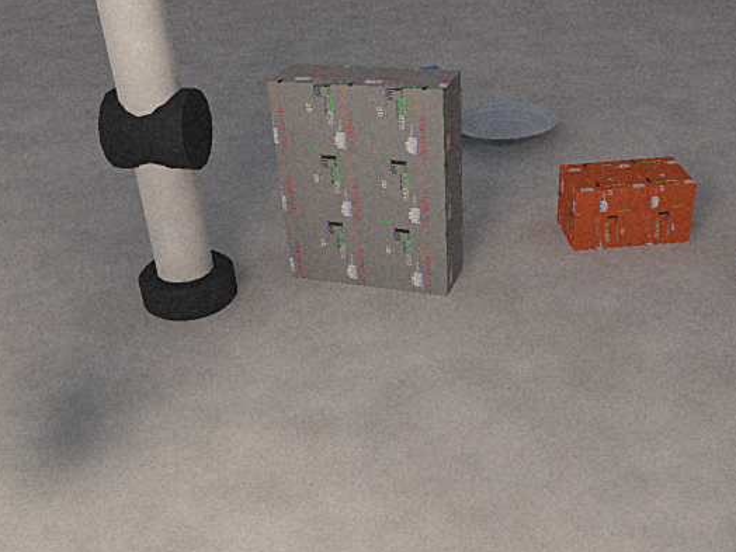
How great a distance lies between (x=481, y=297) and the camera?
879 mm

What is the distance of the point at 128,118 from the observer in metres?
0.80

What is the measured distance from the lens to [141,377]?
31.36 inches

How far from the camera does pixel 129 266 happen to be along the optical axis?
3.245 ft

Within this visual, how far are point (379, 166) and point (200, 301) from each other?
21.9cm

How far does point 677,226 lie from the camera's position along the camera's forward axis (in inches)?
37.05

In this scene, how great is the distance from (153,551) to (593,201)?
1.851 feet

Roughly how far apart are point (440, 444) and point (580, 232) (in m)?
0.35

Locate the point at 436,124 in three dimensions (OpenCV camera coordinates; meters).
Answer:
(0.061, -0.135, 0.801)

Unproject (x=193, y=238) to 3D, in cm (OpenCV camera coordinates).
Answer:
(-16.8, -3.6, 85.9)

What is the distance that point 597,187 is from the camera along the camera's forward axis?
3.032 feet

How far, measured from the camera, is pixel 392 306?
0.87 m

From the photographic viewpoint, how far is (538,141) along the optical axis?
1.24 m

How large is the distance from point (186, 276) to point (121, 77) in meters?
0.20

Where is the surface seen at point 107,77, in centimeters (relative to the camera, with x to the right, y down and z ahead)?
(-47.9, -36.3, 165.6)

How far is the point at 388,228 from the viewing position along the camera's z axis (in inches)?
34.27
